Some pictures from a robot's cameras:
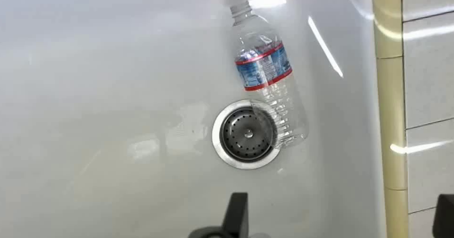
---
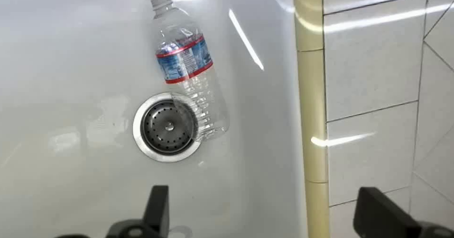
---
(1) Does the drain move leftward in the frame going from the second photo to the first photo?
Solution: no
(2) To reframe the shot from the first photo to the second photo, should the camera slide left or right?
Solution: right
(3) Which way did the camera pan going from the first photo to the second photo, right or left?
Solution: right
